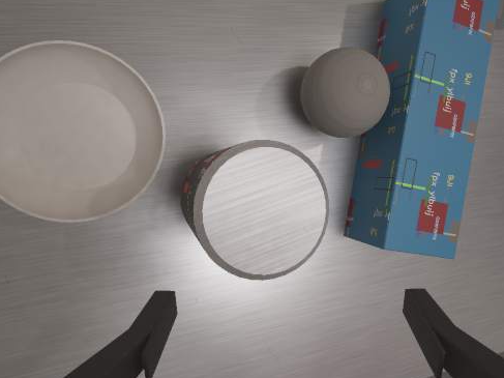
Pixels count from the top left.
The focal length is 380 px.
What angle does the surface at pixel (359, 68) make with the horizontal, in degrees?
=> 21
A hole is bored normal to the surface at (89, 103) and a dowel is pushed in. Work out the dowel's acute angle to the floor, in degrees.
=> 90
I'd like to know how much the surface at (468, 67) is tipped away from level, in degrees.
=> 0
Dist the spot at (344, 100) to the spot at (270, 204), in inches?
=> 4.2
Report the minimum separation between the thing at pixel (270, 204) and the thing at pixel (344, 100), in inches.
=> 1.8
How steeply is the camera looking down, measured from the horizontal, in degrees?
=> 76
